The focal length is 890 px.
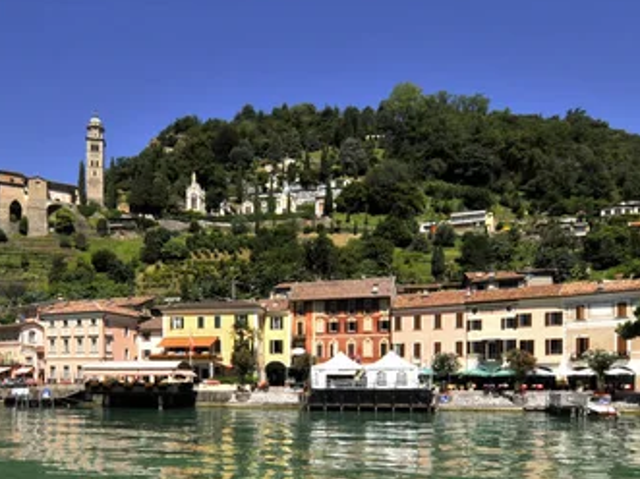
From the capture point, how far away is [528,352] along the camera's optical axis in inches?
2678

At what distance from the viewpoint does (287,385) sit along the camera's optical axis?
74252 millimetres

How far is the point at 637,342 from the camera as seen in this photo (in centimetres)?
6353

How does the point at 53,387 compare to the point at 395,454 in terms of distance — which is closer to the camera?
the point at 395,454

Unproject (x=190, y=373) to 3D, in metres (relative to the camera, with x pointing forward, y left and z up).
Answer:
(69.01, 10.08, -10.46)

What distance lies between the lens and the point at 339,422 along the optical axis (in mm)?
51744

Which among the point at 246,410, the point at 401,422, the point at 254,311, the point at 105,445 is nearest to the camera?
the point at 105,445

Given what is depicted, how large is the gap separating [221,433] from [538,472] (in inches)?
718

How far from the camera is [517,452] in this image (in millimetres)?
33971

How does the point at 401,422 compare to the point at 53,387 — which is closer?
the point at 401,422

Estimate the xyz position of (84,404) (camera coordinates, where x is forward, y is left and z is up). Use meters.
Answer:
(68.64, 18.38, -12.90)

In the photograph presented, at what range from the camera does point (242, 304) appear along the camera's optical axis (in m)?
77.6

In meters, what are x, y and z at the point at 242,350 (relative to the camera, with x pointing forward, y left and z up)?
(74.20, 6.46, -9.27)

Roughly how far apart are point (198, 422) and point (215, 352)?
2682cm

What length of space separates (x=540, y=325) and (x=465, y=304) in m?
6.24

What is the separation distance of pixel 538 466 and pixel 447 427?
1650cm

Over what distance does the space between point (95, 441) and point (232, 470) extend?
40.0 ft

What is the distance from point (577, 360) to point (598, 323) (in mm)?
3084

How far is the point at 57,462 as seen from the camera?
30.1 m

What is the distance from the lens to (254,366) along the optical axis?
76.1 metres

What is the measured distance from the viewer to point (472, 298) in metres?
72.0

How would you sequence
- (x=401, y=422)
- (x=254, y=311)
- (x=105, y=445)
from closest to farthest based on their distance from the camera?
(x=105, y=445) → (x=401, y=422) → (x=254, y=311)

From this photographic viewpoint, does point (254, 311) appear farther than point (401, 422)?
Yes
